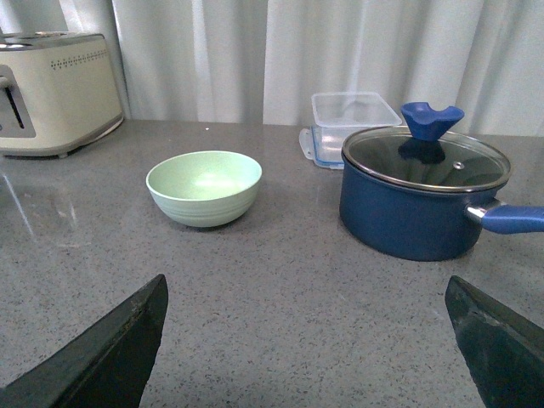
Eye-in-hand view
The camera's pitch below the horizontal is 30°.
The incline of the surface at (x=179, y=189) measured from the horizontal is 58°.
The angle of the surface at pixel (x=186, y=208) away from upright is 12°.
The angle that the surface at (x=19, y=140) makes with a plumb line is 3°.
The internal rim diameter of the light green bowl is 0.124 m.
